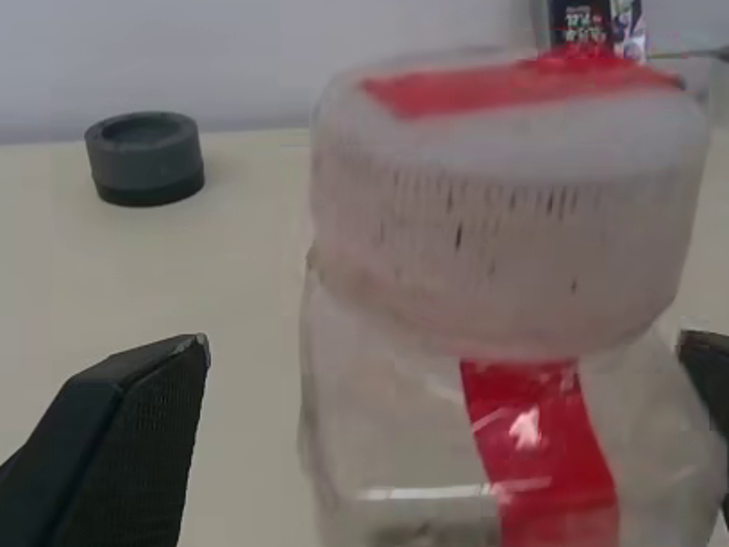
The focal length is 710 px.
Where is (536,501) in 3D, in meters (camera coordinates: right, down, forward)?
(0.018, 0.023, 0.071)

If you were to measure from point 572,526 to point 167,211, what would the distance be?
0.363 meters

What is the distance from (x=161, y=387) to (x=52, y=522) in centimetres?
2.6

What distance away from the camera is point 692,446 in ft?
0.268

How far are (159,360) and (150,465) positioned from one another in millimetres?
14

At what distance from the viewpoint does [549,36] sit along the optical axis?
46.6 centimetres

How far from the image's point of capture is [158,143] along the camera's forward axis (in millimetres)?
400

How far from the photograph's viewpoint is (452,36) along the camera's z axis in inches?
20.96

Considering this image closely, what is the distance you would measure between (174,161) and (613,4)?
1.001 feet

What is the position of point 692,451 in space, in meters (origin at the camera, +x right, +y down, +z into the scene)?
(0.039, 0.021, 0.081)

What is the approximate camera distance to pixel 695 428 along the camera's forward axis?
0.083m

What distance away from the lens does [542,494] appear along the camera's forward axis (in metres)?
0.071

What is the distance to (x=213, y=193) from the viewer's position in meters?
0.422

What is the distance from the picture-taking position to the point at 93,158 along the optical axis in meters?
0.400

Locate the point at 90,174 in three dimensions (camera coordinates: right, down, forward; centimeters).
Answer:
(-17.0, -6.2, 44.6)

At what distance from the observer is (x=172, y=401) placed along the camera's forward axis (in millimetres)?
88
